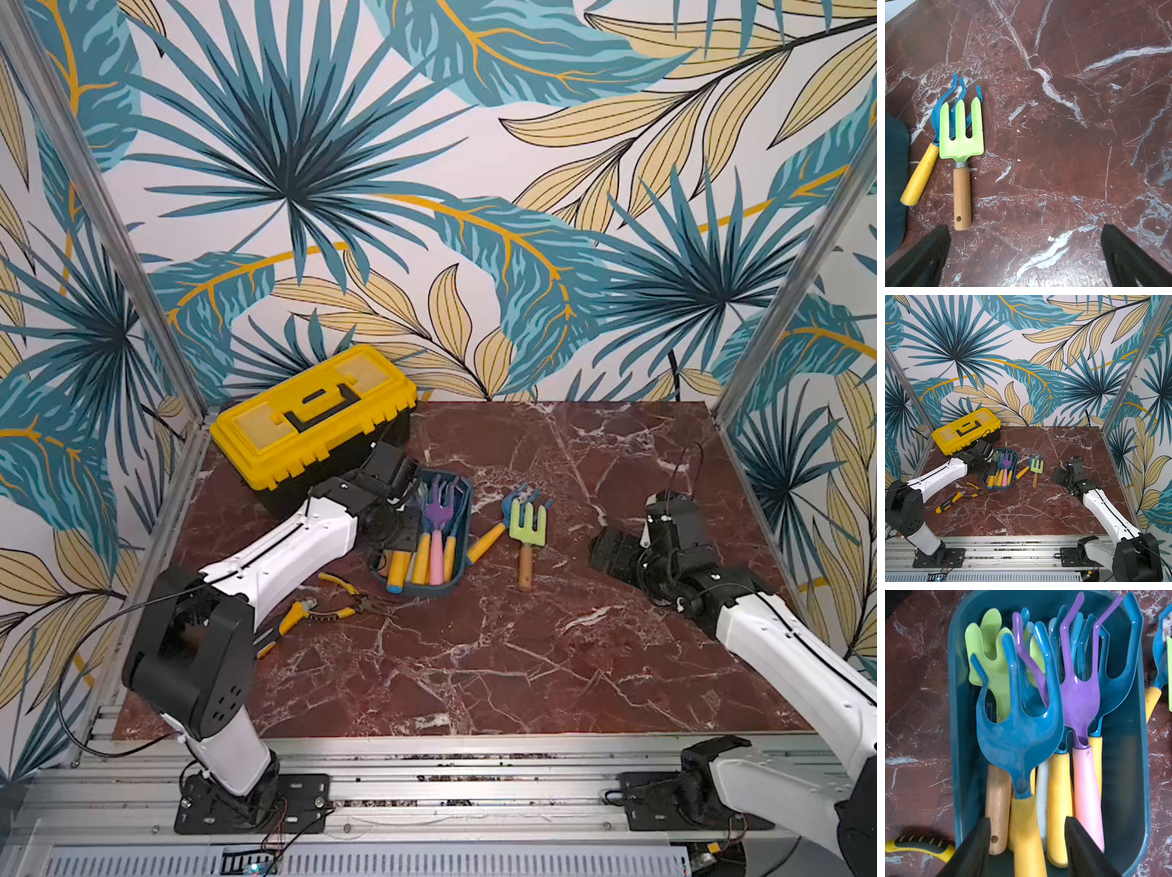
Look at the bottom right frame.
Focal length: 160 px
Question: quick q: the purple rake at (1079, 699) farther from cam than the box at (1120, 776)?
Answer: No

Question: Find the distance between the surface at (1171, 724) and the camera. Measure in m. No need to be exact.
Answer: Its depth is about 0.22 m.

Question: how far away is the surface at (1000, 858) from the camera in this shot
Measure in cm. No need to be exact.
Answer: 15 cm or so.

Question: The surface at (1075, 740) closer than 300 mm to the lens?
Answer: Yes

